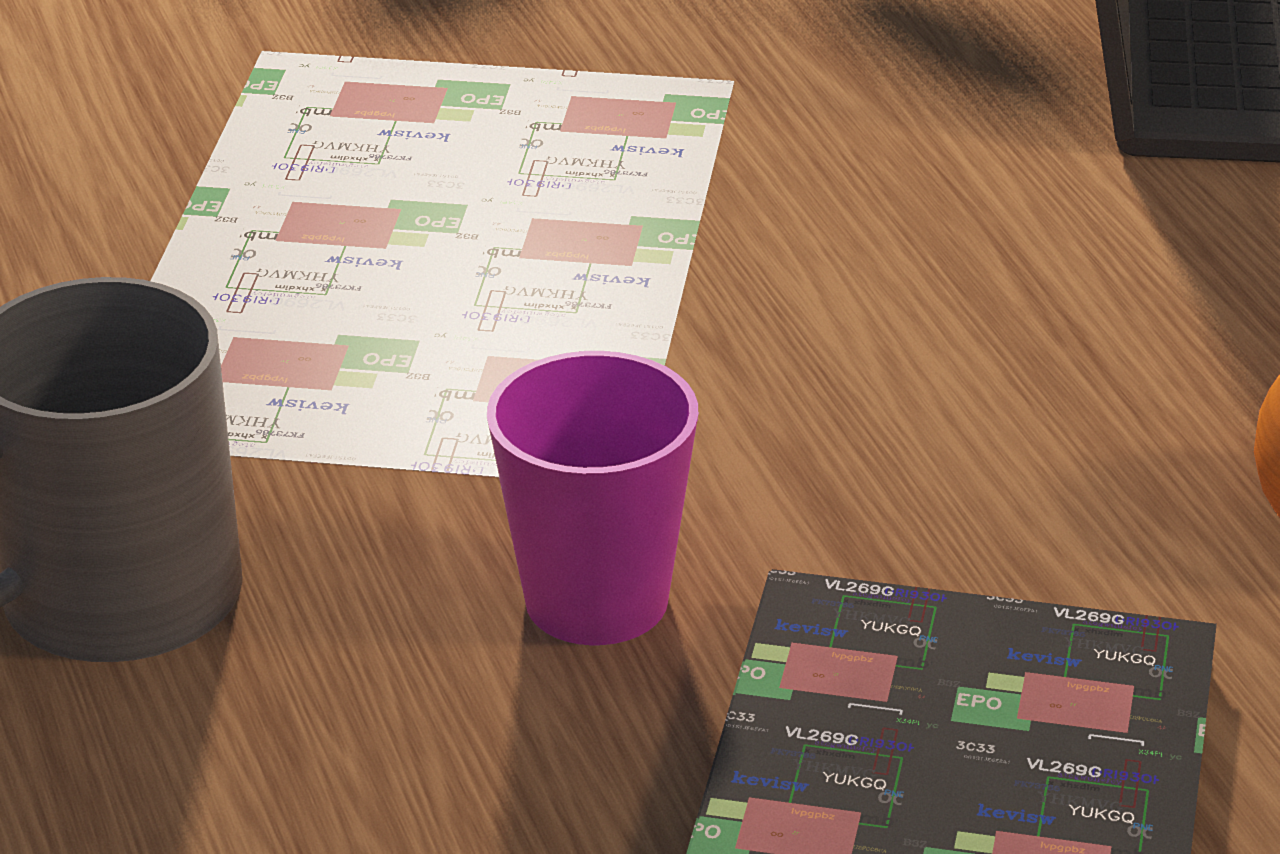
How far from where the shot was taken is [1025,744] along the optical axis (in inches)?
41.39

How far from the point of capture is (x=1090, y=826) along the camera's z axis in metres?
1.020

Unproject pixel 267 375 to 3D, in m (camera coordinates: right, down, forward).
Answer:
(-0.141, -0.020, 1.253)

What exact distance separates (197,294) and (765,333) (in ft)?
0.737

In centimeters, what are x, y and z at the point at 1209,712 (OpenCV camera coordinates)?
(18.8, 9.4, 109.0)

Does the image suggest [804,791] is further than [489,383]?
No

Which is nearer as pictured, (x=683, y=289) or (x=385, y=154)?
(x=683, y=289)

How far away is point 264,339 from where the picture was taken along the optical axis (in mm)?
1273

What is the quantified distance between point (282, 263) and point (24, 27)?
0.238 meters

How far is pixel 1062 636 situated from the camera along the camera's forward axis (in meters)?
1.095

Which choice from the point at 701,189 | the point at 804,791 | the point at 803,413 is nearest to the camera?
the point at 804,791

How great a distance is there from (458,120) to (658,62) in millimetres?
98

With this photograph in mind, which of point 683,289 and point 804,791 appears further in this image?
point 683,289

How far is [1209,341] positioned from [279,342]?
1.172 feet

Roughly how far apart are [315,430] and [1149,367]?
1.036 feet

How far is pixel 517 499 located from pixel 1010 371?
246 mm

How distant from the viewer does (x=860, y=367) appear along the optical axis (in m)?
1.254

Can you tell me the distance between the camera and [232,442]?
1218 mm

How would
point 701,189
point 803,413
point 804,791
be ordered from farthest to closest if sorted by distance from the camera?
point 701,189 > point 803,413 > point 804,791

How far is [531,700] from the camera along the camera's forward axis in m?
1.098

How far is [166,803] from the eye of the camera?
1.059m

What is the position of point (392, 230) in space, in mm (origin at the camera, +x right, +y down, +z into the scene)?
(-100, -80, 1336)

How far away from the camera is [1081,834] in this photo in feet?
3.337
